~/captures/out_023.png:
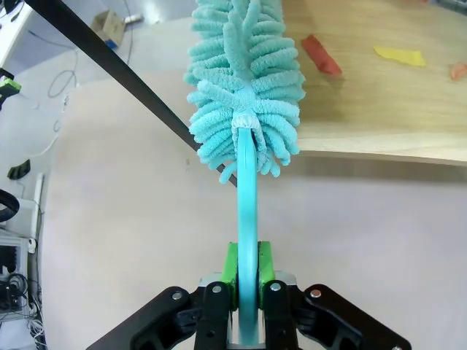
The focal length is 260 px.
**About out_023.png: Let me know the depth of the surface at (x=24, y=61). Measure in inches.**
77.5

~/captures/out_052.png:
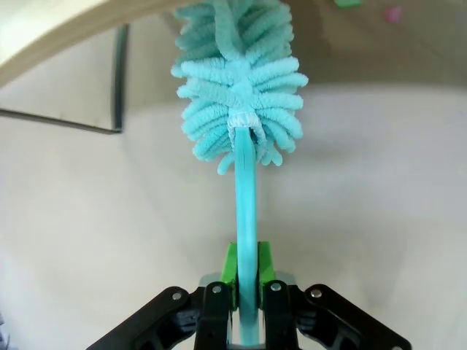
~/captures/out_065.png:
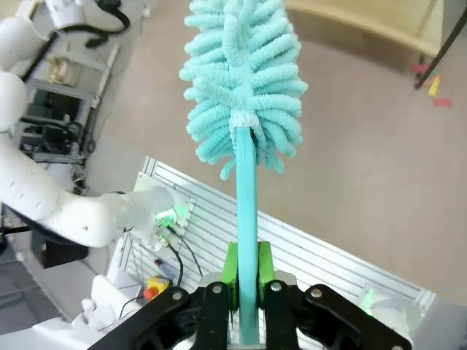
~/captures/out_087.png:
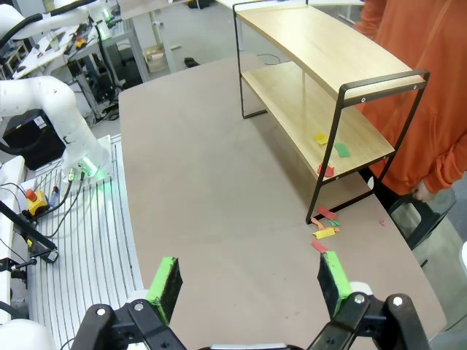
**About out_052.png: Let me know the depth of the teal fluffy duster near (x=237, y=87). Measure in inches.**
4.6

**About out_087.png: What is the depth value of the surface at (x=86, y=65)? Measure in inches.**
88.8

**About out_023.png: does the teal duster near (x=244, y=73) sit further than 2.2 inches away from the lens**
yes

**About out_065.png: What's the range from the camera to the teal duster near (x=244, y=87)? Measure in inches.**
4.6

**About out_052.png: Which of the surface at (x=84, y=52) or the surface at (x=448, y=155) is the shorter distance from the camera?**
surface at (x=448, y=155)

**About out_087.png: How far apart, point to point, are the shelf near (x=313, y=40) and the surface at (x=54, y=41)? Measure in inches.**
96.9

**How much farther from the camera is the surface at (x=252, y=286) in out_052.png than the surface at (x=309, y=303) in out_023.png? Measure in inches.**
0.9

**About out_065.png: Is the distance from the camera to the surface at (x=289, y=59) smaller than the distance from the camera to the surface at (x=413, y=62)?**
yes

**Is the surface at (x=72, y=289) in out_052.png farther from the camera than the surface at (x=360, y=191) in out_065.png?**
no

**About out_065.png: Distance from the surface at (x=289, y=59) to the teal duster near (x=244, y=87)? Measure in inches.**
1.2

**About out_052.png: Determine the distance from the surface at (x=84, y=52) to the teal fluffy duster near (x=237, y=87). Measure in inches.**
9.6

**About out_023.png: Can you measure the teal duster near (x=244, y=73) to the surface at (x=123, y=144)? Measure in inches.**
14.2

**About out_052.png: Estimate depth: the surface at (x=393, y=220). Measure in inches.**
7.4

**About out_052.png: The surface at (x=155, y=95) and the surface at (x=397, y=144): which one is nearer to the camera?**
surface at (x=397, y=144)

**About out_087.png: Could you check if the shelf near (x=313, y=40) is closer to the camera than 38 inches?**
yes

